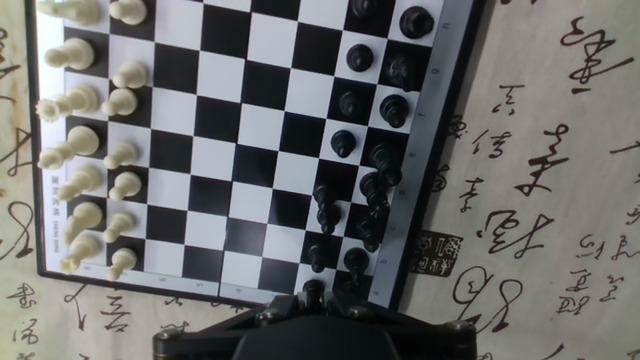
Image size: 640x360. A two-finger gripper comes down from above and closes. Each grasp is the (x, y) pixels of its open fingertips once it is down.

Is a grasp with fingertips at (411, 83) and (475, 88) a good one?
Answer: No

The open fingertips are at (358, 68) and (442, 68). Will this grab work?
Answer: Yes

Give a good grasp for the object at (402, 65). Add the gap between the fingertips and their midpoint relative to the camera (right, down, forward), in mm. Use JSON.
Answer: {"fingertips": [[368, 69], [432, 71]], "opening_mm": 31, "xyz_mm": [38, -52, 222]}

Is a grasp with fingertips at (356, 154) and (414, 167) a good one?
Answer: Yes

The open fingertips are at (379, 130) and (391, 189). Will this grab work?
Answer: No

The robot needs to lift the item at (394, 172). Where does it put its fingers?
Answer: [[349, 160], [422, 159]]

